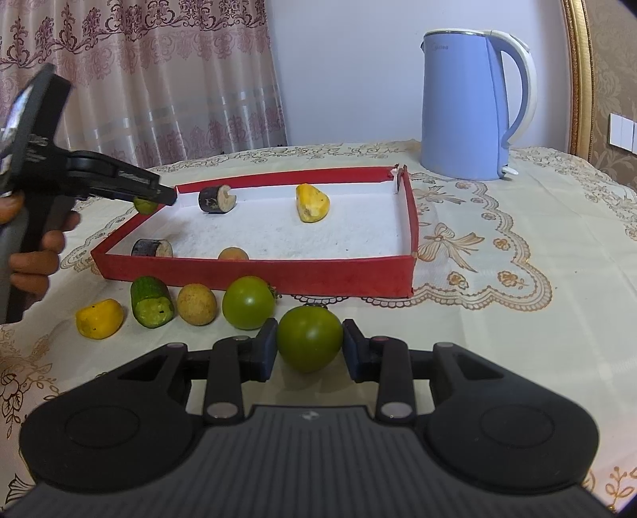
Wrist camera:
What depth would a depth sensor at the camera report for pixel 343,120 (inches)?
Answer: 47.8 inches
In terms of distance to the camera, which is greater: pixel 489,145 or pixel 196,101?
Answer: pixel 196,101
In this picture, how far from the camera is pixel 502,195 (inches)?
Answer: 12.9 inches
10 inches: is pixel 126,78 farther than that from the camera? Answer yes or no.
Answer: yes
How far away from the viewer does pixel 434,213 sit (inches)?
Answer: 11.9 inches
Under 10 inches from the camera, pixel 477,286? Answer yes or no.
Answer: yes
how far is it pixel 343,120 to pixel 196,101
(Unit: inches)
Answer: 25.1 inches
